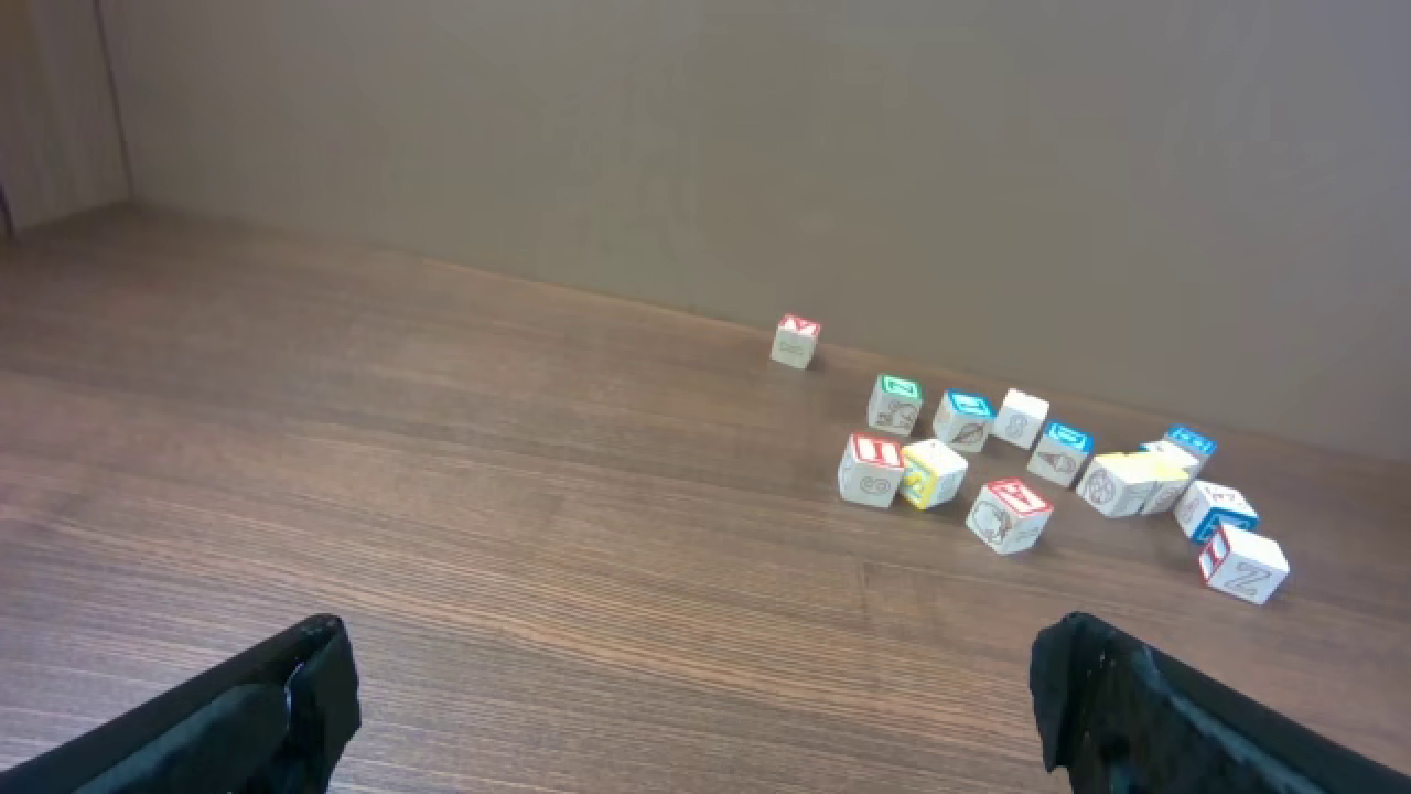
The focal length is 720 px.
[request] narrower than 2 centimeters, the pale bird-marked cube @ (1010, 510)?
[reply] Nope.
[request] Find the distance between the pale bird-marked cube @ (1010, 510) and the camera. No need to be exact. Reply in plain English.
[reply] Depth: 41 centimeters.
